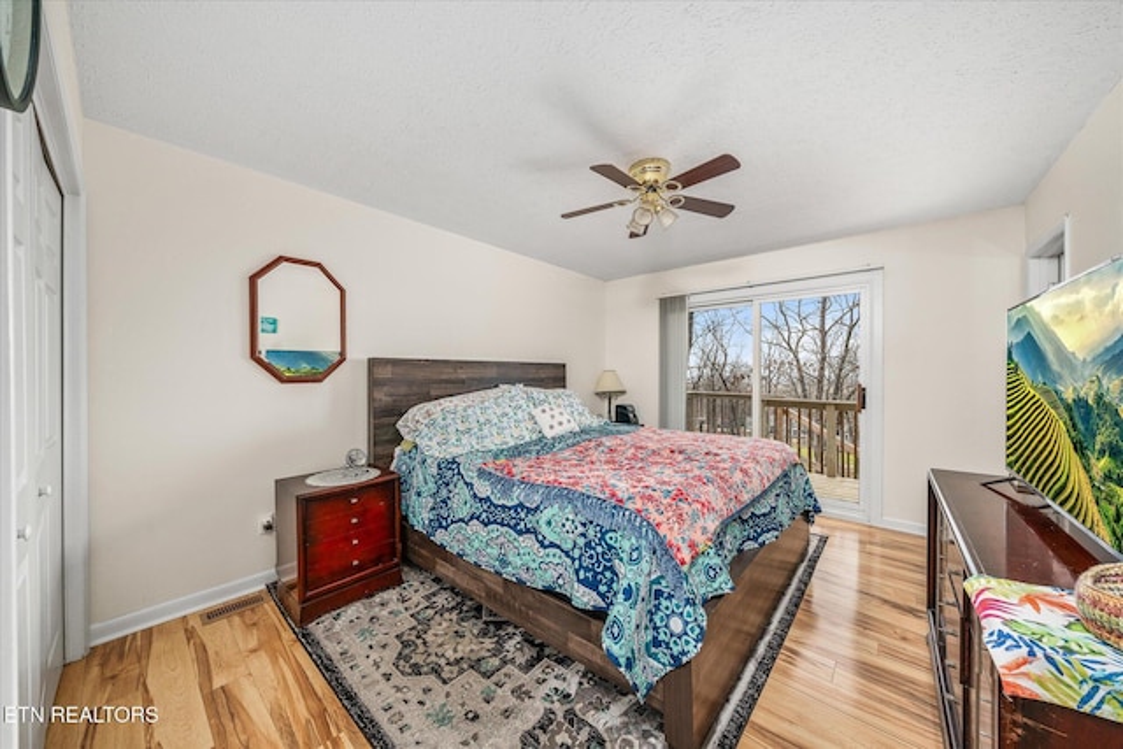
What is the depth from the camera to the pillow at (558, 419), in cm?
309.0
